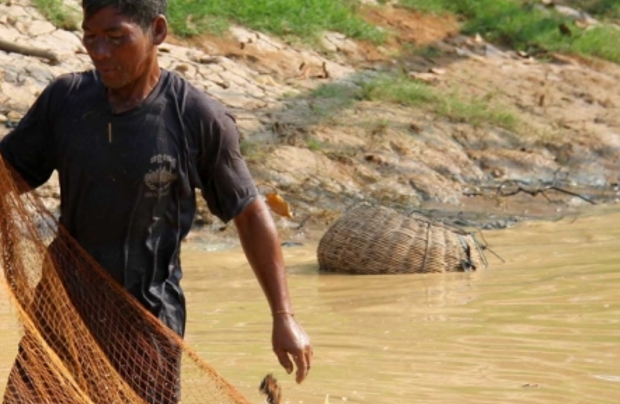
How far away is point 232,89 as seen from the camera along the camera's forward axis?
21705mm

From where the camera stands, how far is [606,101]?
85.0 ft

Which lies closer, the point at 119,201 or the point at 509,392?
the point at 119,201

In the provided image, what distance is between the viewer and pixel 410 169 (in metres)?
21.1

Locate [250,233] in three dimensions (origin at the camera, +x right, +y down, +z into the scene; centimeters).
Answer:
(-18, 10, 890)

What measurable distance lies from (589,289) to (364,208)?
216 cm

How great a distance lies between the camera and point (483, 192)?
69.4 ft

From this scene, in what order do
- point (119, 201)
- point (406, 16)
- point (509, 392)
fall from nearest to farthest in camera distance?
point (119, 201)
point (509, 392)
point (406, 16)

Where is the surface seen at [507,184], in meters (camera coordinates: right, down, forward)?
(1.47, -0.13, 21.64)

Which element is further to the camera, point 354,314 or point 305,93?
point 305,93

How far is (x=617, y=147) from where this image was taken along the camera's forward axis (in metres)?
24.7

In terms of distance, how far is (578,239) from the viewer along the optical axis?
60.0 ft

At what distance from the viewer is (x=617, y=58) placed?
28.1m

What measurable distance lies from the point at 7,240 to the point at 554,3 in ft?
70.0

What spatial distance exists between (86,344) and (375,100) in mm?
14021

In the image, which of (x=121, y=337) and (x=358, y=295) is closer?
(x=121, y=337)

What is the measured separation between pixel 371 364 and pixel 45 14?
1040cm

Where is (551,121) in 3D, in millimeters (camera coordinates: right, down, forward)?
(2051, -684, 24561)

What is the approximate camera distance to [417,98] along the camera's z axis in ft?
76.3

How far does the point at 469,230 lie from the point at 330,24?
328 inches

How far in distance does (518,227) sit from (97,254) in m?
10.6

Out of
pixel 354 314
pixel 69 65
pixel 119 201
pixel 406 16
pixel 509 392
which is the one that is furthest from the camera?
pixel 406 16

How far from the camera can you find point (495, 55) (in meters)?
26.8
